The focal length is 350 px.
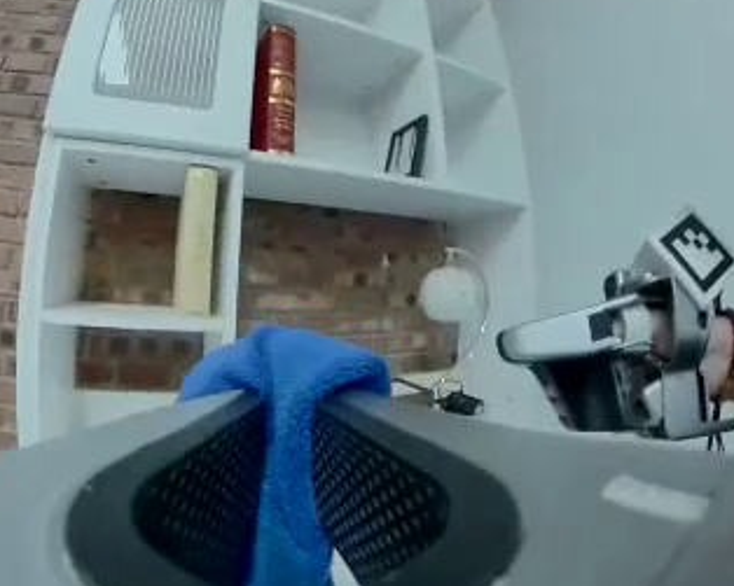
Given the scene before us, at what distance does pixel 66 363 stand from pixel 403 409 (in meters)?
0.687

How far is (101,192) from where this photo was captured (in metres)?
0.595

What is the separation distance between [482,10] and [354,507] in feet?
4.116

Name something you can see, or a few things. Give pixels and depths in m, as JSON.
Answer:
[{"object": "cloth", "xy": [288, 379], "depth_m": 0.108}]

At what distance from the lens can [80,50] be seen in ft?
1.046

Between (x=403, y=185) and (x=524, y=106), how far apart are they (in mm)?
924

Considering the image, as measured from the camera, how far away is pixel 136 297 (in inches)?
26.04

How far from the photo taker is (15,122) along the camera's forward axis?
47.2 centimetres

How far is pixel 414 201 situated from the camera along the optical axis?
82.0 cm

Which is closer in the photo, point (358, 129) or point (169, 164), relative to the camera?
point (169, 164)

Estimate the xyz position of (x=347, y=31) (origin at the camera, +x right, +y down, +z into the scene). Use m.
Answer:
(-0.014, -0.531, 0.607)

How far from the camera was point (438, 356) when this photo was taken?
1135mm

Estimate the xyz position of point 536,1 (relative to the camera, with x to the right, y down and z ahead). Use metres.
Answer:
(0.746, -1.084, 1.102)

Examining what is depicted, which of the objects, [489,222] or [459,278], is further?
[489,222]

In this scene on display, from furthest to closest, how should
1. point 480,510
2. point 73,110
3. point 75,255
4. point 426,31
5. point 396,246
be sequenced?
point 396,246 → point 426,31 → point 75,255 → point 73,110 → point 480,510

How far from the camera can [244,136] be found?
18.32 inches

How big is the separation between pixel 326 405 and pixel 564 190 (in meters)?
1.312

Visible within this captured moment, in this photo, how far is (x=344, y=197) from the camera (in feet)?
2.494
